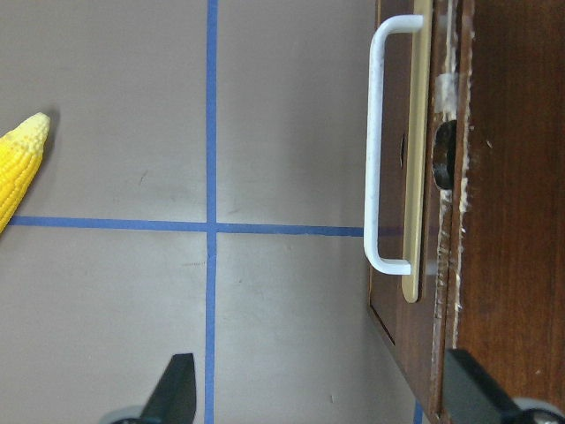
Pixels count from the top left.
The horizontal and vertical correction to target the corn at (22,143) is 262 millimeters to the left and 97 millimeters up.
To be in line with the thin white handle at (399,24), the fingertips should slide 59 millimeters to the right.
